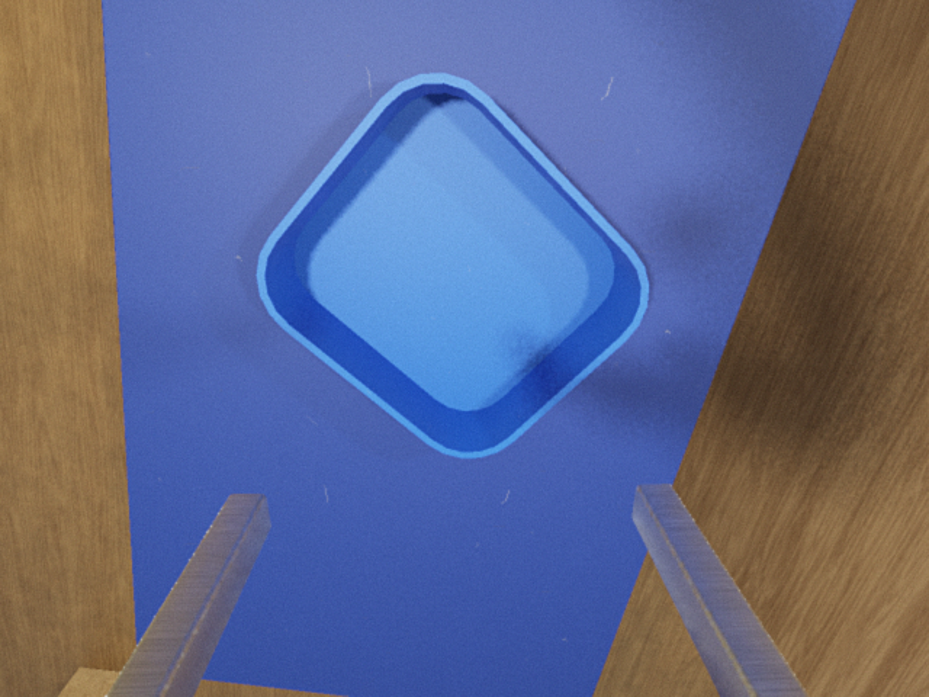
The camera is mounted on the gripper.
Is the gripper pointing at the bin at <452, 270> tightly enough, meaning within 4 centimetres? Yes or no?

Yes.

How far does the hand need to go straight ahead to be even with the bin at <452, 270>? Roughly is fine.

Approx. 14 inches.

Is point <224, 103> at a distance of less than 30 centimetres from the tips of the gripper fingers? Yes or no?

No.

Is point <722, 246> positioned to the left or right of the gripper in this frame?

Right.

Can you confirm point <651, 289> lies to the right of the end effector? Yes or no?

Yes.

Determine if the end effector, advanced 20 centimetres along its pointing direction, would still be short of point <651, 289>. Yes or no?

Yes.

